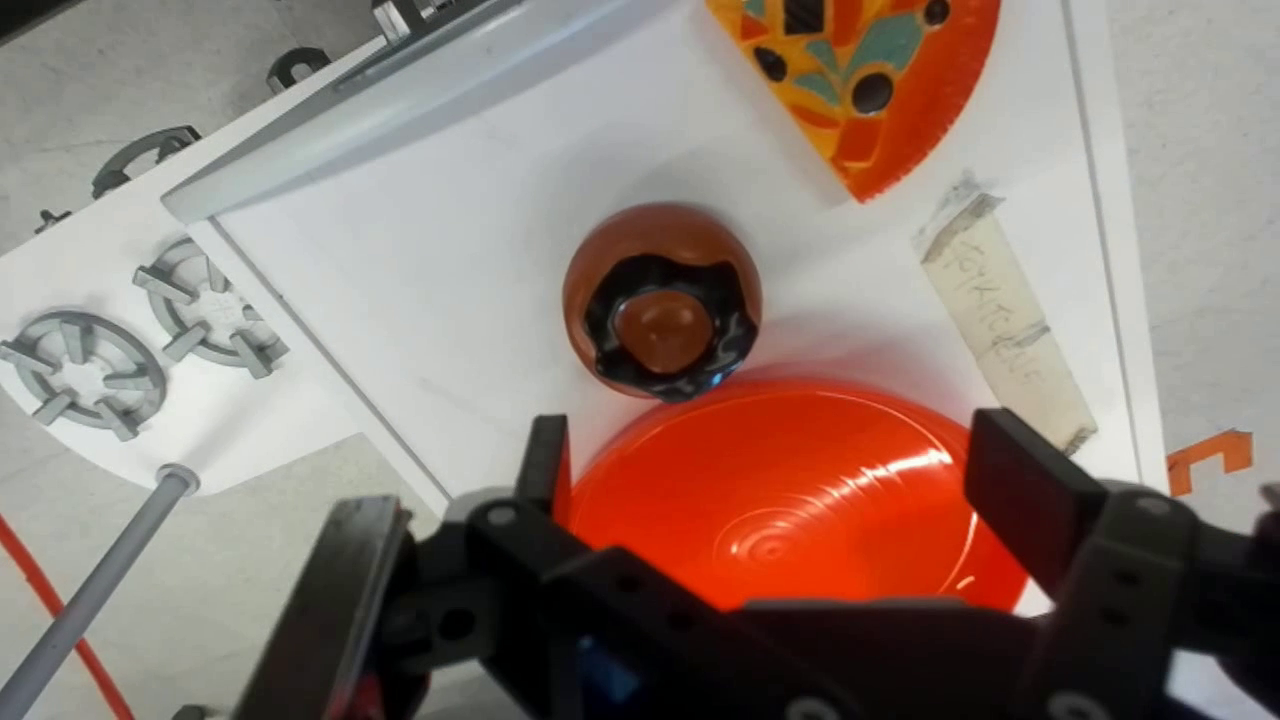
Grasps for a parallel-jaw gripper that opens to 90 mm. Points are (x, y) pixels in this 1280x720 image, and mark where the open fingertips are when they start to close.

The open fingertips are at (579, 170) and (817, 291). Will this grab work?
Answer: No

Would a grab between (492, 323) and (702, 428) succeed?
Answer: No

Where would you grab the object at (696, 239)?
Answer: [[530, 293], [791, 289]]

